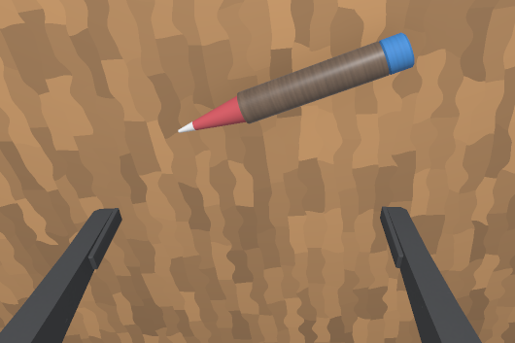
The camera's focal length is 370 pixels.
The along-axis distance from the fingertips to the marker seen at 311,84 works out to 6 cm.
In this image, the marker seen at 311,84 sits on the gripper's right.
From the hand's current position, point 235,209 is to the left.
